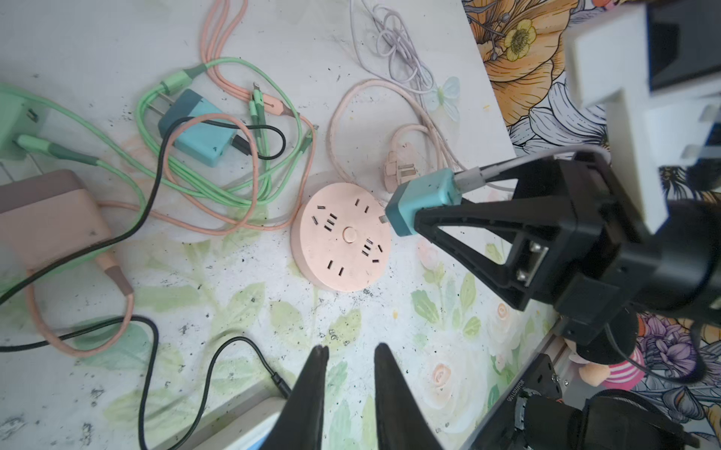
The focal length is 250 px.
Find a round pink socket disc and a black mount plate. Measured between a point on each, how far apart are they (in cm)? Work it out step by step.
Round pink socket disc: pixel (341, 237), depth ≈ 24.4 cm
Black mount plate: pixel (513, 391), depth ≈ 35.7 cm
Difference across the image ≈ 32.0 cm
Depth difference = 35.7 - 24.4 = 11.3 cm
Total distance = sqrt(difference across the image^2 + depth difference^2) = sqrt(32.0^2 + 11.3^2) = 33.9 cm
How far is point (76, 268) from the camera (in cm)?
17.3
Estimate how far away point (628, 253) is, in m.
0.104
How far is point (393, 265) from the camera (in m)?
0.302
